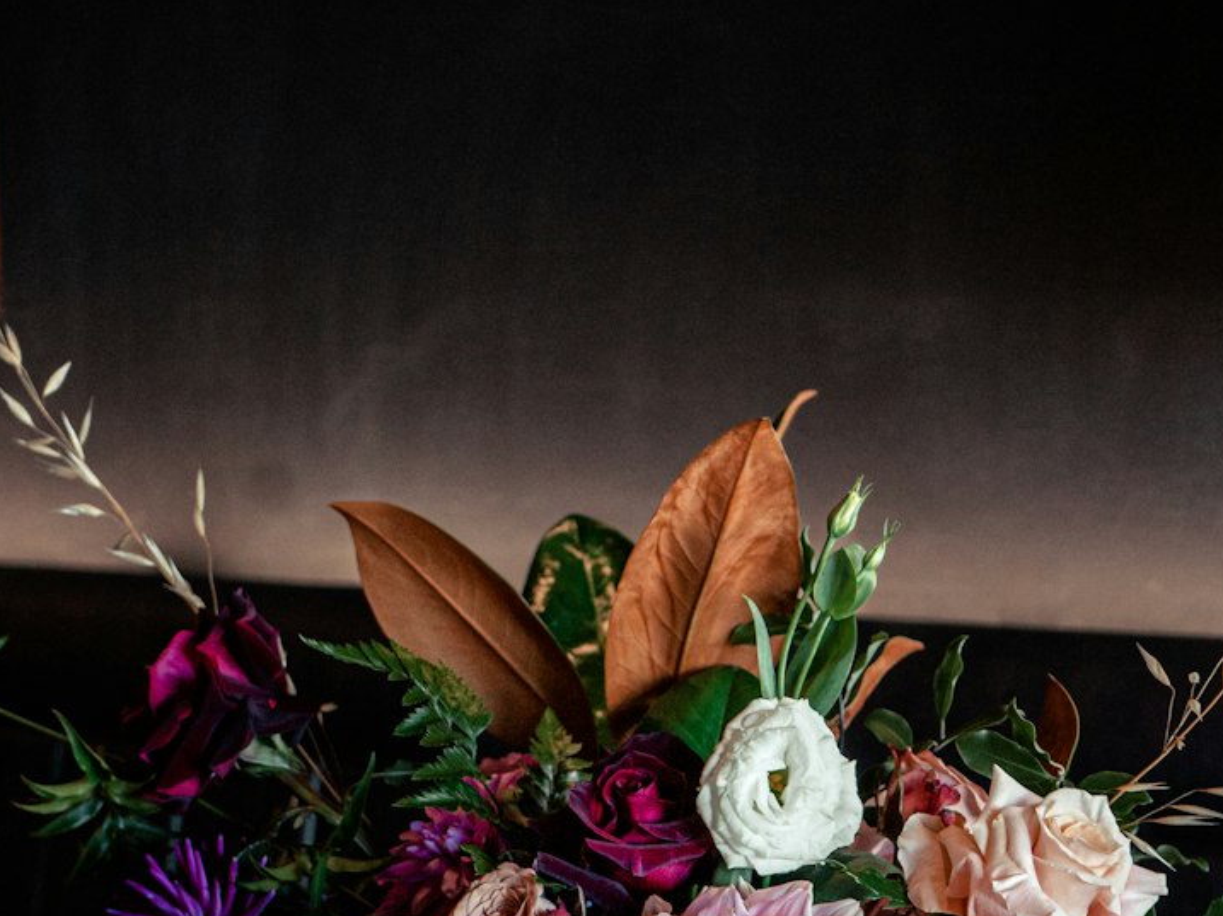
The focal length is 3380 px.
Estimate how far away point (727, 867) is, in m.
1.110
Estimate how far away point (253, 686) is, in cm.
119.5
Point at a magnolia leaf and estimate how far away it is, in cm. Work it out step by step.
Position in the image: (703, 567)
Opposite edges: (614, 720), (778, 439)
Size in pixels = sqrt((778 - 614)**2 + (720 - 439)**2) = 325 px
Actual size ~ 11.5 cm
Depth = focal length * actual size / size in pixels = 3380 * 11.5 / 325 = 119.6 cm
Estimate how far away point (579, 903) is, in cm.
113.5
